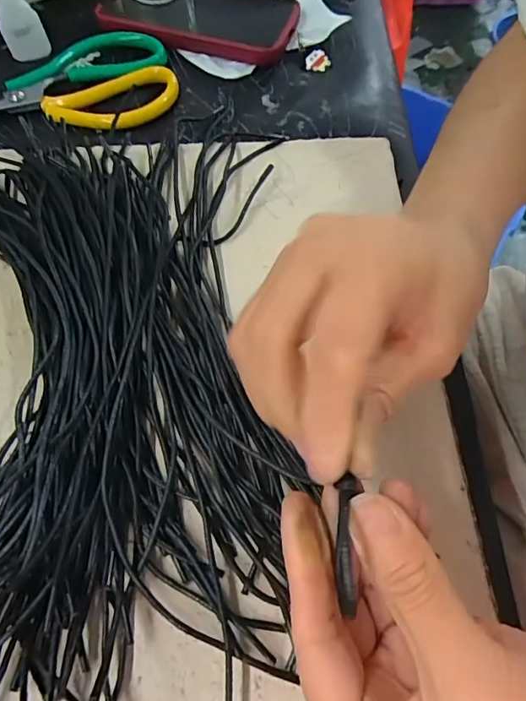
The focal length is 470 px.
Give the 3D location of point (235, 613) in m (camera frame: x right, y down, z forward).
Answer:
(-0.012, 0.113, 0.199)

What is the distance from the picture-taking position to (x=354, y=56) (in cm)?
40.3

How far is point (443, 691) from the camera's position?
11.2cm

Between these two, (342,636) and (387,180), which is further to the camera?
(387,180)

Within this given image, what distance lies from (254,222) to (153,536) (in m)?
0.191

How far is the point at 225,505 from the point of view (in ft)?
0.708

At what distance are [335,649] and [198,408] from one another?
0.412ft

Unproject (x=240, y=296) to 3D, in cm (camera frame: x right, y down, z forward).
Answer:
(-1.3, -3.1, 27.1)

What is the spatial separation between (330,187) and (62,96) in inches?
9.01

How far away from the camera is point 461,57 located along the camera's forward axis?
173.6 cm

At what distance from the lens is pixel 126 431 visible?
0.229 m

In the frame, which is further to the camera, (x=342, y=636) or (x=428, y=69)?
(x=428, y=69)

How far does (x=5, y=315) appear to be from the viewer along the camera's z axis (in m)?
0.267

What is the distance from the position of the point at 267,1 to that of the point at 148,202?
280mm

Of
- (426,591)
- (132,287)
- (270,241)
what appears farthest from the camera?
(270,241)

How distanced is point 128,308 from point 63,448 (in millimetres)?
80

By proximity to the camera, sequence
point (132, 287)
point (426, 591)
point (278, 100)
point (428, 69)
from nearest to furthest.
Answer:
1. point (426, 591)
2. point (132, 287)
3. point (278, 100)
4. point (428, 69)

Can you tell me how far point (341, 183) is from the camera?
1.015ft

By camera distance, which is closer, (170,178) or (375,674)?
(375,674)

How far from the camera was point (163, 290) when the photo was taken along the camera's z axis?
0.264m

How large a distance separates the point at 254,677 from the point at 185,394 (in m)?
0.126

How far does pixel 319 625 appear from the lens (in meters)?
0.136

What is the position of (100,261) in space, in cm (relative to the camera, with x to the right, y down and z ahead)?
(-9.0, -4.9, 26.3)
